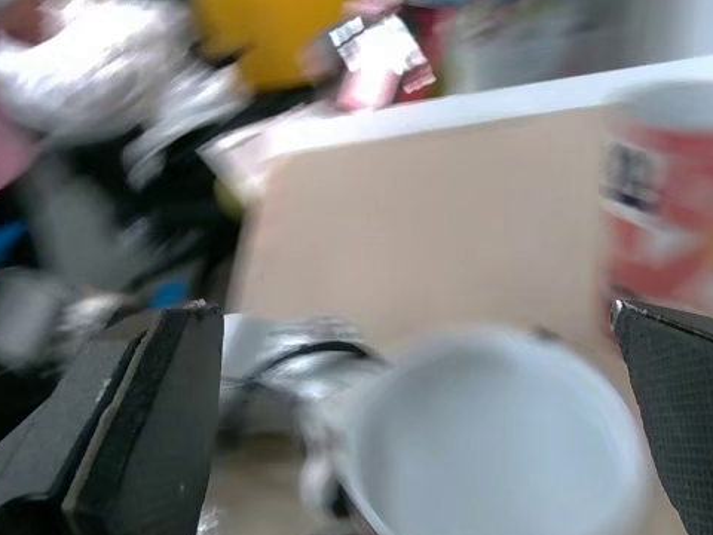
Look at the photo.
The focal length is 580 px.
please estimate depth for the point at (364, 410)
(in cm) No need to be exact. 15 cm.
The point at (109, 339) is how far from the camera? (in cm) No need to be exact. 8 cm.
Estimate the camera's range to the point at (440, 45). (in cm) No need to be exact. 95 cm.
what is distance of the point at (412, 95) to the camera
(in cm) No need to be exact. 96 cm.
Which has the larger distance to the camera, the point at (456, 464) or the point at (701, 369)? The point at (456, 464).
